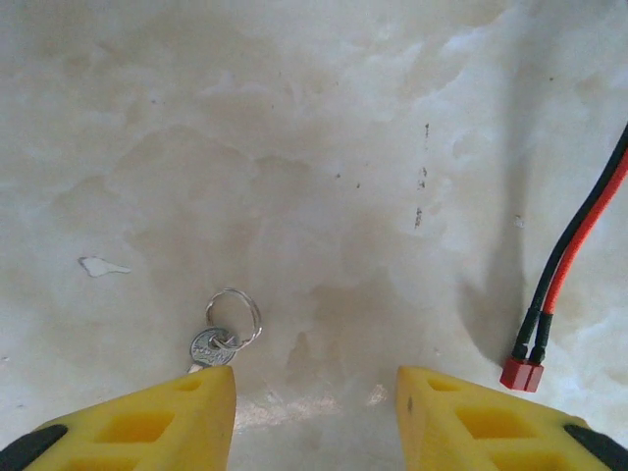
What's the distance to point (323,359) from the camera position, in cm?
14.1
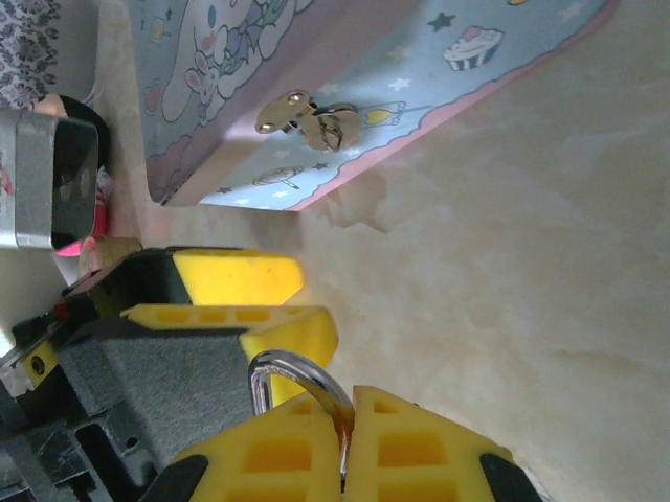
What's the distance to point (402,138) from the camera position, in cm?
16.6
